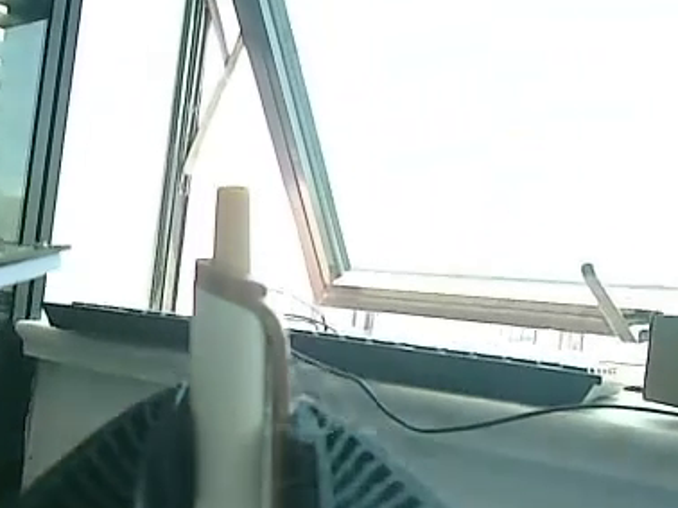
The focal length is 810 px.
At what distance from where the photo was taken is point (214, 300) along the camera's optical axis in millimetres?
117

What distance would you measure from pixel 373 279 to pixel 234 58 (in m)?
0.283

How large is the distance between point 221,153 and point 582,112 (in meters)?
0.349

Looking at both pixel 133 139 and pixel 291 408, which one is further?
pixel 133 139

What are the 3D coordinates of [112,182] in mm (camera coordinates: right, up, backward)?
(-206, 65, -723)

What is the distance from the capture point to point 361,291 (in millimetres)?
905

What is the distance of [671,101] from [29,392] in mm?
592

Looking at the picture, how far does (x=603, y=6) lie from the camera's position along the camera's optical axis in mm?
692

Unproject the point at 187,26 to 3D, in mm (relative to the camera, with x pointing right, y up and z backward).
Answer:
(-150, 225, -792)

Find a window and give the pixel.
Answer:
(549, 63)

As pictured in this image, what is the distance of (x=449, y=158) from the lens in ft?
2.669

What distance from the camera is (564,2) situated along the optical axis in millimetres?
706

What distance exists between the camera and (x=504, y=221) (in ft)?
2.646

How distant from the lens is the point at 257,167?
876mm

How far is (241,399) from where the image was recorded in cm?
11.9

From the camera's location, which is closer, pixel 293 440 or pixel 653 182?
pixel 293 440

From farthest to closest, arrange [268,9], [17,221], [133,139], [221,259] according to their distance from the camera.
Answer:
[268,9], [133,139], [17,221], [221,259]

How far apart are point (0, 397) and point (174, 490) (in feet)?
2.012
